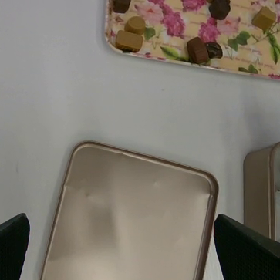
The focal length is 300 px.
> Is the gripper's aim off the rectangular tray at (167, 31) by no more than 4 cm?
no
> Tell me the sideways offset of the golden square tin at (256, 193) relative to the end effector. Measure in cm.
16.0 cm to the right
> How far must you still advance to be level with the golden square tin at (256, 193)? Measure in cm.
14.5 cm
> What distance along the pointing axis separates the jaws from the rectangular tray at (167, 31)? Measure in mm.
319 mm
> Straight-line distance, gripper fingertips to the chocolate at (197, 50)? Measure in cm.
30.0 cm
